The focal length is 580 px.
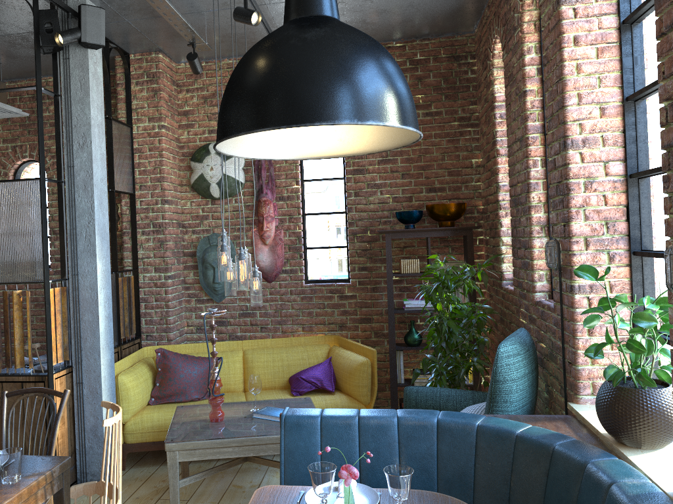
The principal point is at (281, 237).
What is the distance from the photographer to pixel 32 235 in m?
3.73

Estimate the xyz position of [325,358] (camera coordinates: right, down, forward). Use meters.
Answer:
(0.38, 1.04, 4.96)

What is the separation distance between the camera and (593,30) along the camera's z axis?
2606 mm

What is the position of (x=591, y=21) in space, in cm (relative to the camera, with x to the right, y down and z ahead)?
(139, -97, 260)

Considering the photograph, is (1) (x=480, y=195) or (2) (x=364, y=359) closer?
(2) (x=364, y=359)

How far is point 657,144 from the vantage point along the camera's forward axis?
237 centimetres

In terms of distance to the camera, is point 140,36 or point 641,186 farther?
point 140,36

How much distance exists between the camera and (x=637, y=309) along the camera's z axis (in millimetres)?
2560

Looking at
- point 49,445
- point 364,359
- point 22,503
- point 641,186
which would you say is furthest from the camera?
point 364,359

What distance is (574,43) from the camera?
2620 mm

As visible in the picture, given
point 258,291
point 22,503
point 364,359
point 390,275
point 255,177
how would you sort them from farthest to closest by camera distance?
point 255,177 > point 390,275 > point 364,359 > point 258,291 > point 22,503

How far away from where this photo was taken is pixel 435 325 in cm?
377

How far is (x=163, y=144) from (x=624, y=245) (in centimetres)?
365

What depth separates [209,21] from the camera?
443cm

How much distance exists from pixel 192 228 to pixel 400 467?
375 centimetres

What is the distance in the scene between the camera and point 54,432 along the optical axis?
9.46ft

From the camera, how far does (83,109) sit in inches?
154

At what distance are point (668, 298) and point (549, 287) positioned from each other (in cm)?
165

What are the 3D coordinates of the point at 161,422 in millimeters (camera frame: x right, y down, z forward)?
(-874, 1359, 4229)

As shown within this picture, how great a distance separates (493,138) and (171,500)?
3277 millimetres

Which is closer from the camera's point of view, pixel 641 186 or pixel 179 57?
pixel 641 186

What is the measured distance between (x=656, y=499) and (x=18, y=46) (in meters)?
5.09

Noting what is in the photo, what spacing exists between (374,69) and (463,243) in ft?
12.5
